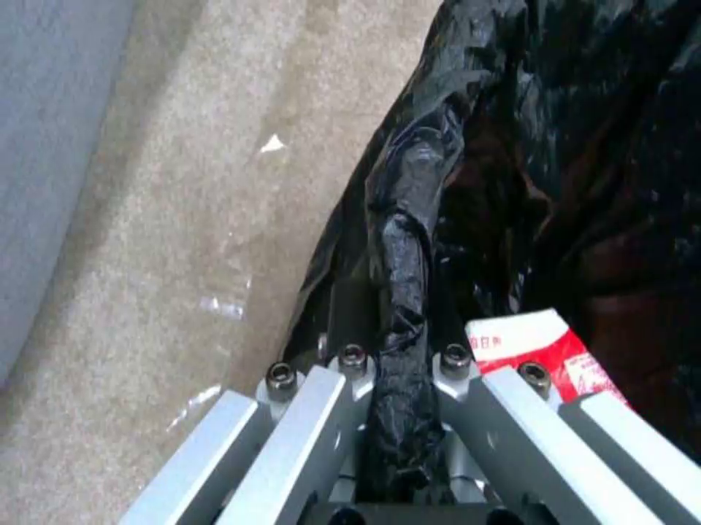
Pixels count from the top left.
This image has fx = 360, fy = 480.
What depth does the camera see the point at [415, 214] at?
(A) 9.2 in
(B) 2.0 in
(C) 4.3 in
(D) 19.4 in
C
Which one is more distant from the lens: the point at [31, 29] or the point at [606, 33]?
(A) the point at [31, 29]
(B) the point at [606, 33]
A
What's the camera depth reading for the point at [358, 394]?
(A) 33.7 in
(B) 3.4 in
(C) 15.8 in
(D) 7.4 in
B
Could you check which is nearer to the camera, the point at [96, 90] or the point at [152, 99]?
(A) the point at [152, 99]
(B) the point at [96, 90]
B
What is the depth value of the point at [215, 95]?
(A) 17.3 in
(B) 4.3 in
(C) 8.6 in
A
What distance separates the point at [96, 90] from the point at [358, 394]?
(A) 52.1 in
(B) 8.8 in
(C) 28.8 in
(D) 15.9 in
D
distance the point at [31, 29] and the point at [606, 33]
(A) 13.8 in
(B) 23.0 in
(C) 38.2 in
A
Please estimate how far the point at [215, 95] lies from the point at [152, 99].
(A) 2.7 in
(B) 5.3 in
A
